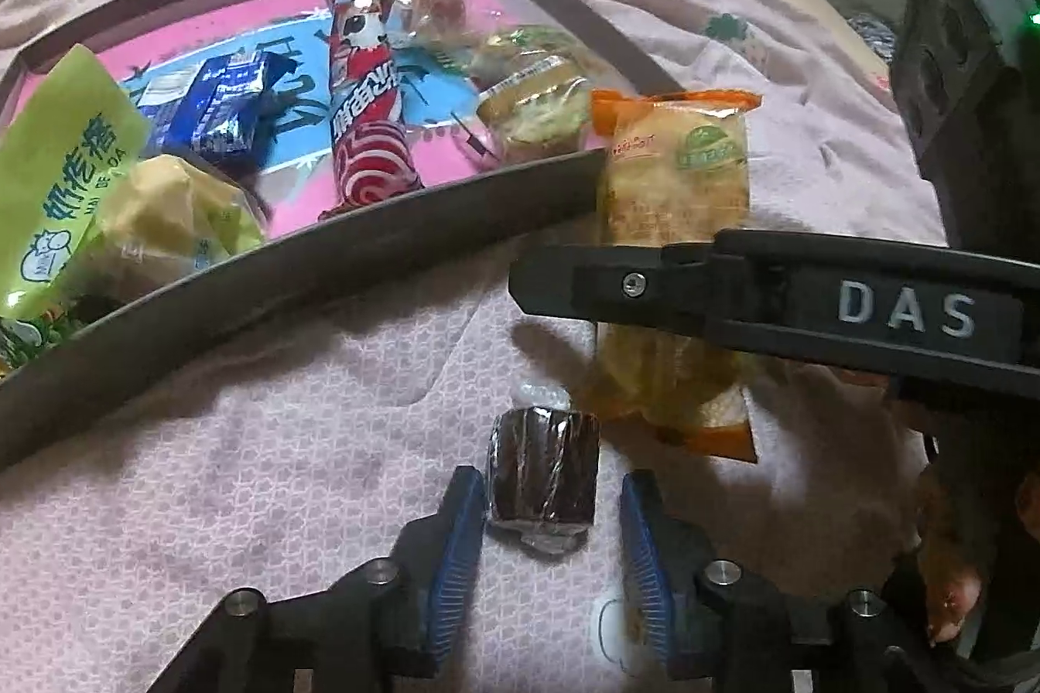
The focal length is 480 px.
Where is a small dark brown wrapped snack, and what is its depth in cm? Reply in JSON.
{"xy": [544, 476], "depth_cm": 10.9}
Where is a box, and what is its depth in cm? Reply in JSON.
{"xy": [273, 285], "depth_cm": 10.2}
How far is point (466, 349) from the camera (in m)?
0.135
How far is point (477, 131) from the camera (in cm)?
17.0
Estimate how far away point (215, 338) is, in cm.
10.2
